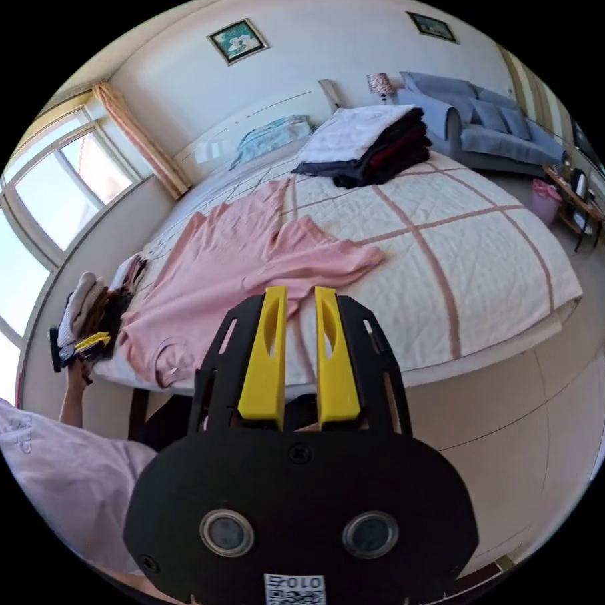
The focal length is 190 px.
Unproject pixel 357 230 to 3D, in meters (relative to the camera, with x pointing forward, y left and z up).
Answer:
(0.313, -0.097, 0.129)

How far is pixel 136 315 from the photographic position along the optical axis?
1.768 ft

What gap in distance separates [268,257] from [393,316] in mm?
252

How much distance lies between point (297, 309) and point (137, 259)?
106.5 centimetres

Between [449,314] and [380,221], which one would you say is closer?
[449,314]

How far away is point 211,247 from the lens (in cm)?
53.0

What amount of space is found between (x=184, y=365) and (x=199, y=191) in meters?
1.97

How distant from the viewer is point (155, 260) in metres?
0.82

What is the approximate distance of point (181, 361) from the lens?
13.73 inches

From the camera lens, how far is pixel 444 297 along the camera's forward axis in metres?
0.20

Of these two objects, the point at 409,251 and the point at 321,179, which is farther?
the point at 321,179

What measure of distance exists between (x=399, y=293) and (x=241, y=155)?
2122 mm

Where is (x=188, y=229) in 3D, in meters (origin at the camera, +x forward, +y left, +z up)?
(0.716, 0.509, 0.331)

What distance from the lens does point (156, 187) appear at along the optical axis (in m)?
1.64

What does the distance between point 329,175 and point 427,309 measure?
0.48 meters

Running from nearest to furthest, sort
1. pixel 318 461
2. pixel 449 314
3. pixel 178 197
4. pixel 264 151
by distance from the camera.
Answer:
1. pixel 318 461
2. pixel 449 314
3. pixel 264 151
4. pixel 178 197

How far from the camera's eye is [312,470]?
3.8cm

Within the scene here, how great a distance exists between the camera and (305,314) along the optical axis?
10.70 inches

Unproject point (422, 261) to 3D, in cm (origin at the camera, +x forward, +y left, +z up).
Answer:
(22.8, -16.7, 6.0)

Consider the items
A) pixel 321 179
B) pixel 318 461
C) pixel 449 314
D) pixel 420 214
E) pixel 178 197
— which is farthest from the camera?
pixel 178 197

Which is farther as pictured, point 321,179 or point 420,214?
point 321,179

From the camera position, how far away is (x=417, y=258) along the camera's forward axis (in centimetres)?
23.3
